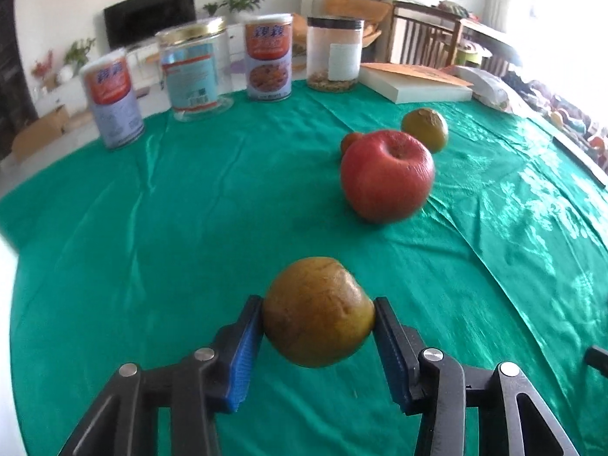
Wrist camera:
With +z pointing forward from the camera, does the brownish-green fruit at <318, 315> have the greater z coordinate compared with the large red apple at <386, 170>?
no
Counting pixel rows from the top of the image, which of the large red apple at <386, 170> or the brownish-green fruit at <318, 315> has the lower row index?
the large red apple
First claim: the large red apple at <386, 170> is nearer the camera than the brownish-green fruit at <318, 315>. Second claim: the brownish-green fruit at <318, 315> is nearer the camera than the large red apple at <386, 170>. Which is false, the first claim or the second claim?
the first claim
